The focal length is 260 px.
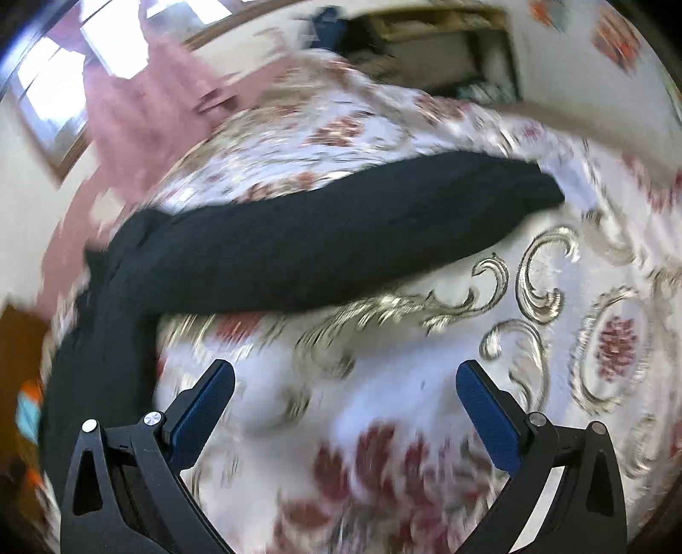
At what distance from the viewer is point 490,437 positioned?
0.254 feet

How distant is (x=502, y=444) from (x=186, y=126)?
4.282ft

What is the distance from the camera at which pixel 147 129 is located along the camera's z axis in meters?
0.744

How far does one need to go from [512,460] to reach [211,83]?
51.47 inches

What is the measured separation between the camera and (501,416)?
7.2 centimetres

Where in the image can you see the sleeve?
(341, 239)

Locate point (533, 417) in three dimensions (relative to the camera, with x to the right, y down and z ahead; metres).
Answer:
(0.067, 0.045, 0.066)

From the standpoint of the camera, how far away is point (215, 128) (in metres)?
0.900

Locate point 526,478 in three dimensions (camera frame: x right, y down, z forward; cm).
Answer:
(4.8, 4.9, 4.2)

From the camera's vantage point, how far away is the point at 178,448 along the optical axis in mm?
62

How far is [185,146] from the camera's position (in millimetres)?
888

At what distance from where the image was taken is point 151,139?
78.0 cm

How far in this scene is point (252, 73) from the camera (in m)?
0.835

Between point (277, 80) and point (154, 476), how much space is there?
1.349m
